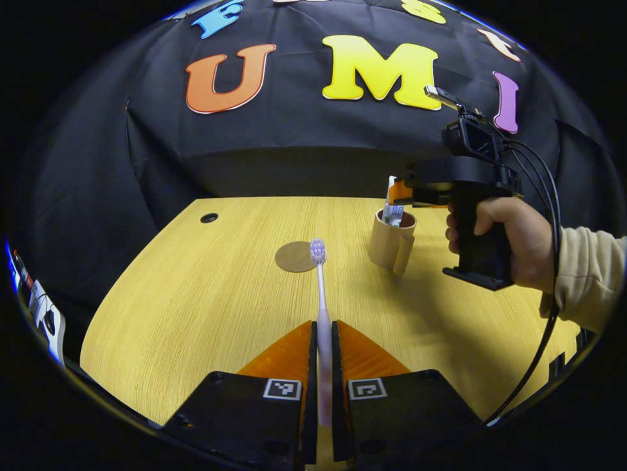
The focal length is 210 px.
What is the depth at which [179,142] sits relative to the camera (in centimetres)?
50.0

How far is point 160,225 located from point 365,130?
0.781m

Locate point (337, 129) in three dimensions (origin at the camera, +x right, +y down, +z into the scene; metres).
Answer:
(0.063, -0.334, 0.512)

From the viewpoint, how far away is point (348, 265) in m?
0.392

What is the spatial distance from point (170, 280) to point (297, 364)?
0.389 meters

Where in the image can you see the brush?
[321, 307]

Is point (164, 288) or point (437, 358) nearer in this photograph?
point (437, 358)

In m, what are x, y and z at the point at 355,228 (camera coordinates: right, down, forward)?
(0.102, -0.019, 0.497)

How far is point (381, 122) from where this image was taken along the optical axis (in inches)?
19.17

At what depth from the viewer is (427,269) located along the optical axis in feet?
1.214

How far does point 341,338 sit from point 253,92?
65.6cm

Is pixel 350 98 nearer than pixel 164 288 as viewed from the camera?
No

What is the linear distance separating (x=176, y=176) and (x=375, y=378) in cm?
77.1

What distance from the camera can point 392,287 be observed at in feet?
1.120

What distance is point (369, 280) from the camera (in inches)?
14.11

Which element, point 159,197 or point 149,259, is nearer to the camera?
point 149,259

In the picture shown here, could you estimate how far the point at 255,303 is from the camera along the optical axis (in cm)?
31.6

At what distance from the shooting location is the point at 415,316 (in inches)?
11.23
